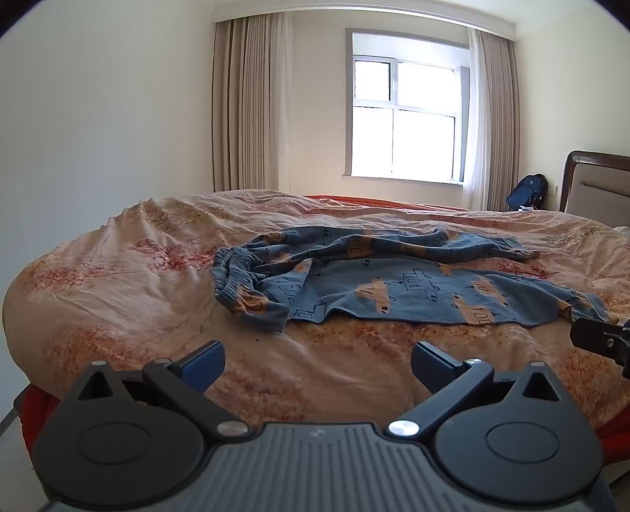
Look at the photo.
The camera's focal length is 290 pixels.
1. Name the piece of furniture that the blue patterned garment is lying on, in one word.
Bed
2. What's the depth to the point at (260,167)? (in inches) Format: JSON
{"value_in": 104.4}
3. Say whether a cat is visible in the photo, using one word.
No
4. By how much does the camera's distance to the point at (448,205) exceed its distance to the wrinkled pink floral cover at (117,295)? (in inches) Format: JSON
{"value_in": 101.0}
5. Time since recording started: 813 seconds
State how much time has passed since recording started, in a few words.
813 seconds
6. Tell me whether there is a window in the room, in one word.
Yes
